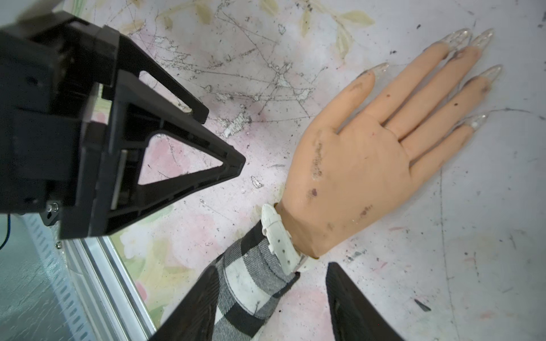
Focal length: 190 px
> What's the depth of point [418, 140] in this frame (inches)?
5.4 inches
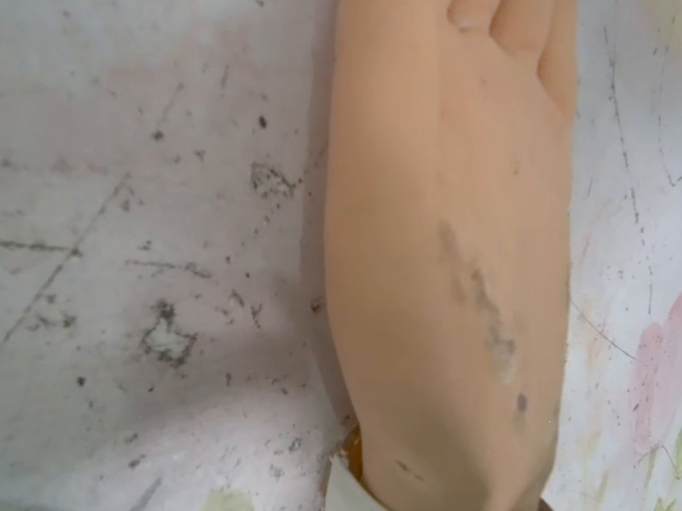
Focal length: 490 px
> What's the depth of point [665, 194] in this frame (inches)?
10.1 inches
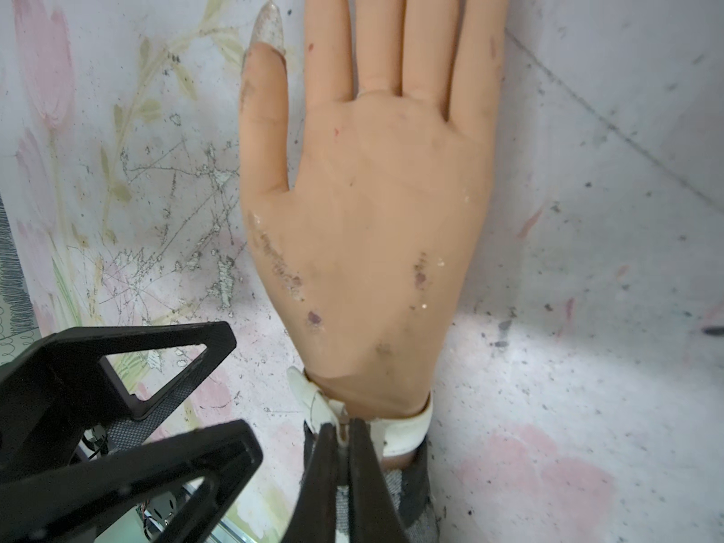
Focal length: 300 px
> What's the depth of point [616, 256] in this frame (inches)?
4.1 inches
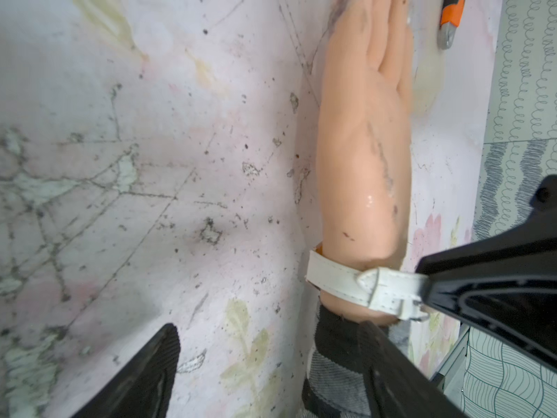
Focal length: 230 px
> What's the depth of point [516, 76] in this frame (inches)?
19.2 inches
